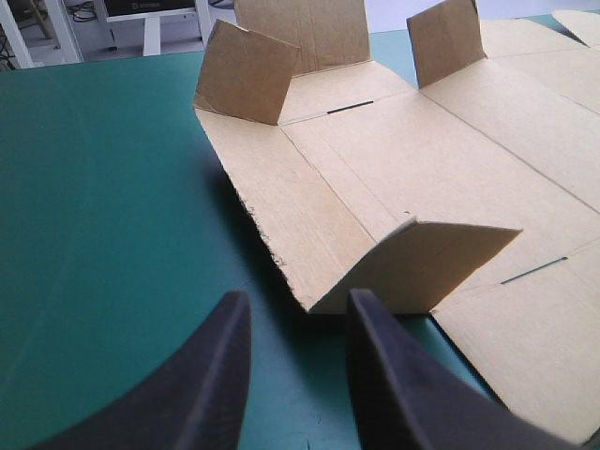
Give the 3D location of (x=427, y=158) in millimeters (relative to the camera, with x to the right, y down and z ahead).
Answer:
(128, -43, 457)

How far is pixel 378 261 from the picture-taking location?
0.793 ft

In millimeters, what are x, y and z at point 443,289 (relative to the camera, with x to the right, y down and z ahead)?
(91, 54, 288)

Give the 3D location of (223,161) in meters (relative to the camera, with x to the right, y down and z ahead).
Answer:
(-0.061, -0.034, 0.388)

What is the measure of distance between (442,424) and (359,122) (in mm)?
466

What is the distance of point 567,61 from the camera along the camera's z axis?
0.619m

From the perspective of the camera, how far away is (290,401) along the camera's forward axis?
0.278 m

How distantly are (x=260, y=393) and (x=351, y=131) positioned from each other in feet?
0.978

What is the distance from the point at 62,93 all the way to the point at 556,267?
61.1 cm

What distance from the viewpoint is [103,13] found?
4.262 meters

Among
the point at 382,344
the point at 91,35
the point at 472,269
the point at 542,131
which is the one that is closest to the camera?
the point at 382,344

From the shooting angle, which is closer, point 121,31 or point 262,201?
point 262,201

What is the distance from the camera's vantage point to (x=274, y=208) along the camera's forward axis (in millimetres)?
354

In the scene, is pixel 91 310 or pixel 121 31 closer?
pixel 91 310

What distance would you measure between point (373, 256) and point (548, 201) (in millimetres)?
239

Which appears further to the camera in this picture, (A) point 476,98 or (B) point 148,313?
(A) point 476,98

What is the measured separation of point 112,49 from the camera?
393.9cm

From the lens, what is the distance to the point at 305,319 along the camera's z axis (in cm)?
32.4

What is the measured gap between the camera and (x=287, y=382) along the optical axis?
287mm

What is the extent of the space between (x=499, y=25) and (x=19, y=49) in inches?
98.97

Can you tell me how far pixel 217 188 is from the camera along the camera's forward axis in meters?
0.447

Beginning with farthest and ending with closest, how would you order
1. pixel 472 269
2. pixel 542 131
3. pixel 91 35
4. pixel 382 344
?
1. pixel 91 35
2. pixel 542 131
3. pixel 472 269
4. pixel 382 344

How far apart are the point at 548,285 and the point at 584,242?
0.061 metres
